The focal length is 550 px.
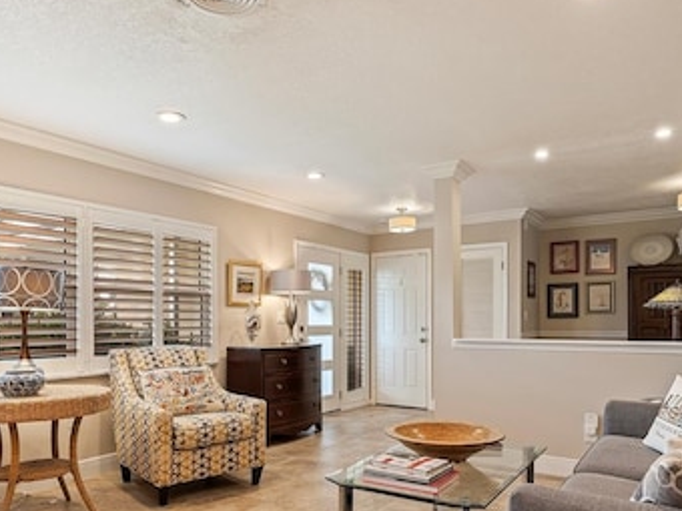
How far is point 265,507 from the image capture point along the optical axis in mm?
3095

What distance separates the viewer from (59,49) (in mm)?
2549

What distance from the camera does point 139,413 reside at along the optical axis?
3265 mm

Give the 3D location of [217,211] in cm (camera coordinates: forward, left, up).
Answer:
(500, 114, 38)

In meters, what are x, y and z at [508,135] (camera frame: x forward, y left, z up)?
(3.86, -1.10, 0.78)

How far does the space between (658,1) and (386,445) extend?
3.68 metres

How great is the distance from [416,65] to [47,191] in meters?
2.56

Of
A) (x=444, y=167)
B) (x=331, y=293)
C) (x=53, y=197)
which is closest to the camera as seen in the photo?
(x=53, y=197)

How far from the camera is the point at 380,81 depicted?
2.98 metres

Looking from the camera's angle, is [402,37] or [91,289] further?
[91,289]

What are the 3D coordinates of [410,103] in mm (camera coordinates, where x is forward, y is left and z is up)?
(3280, -380, 849)

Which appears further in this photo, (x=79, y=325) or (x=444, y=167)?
(x=444, y=167)

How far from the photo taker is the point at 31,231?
11.7 ft

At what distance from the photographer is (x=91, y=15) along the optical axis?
229 cm

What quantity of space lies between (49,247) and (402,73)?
256 cm

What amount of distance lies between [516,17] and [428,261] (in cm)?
479

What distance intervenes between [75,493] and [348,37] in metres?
3.16

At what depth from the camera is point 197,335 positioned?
470cm

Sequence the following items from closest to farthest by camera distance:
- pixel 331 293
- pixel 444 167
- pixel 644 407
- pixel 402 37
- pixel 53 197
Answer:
pixel 402 37
pixel 644 407
pixel 53 197
pixel 444 167
pixel 331 293

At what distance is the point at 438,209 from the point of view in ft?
15.0

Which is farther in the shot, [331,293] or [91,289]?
[331,293]

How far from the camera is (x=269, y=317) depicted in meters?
5.48

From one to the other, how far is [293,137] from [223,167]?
917 mm
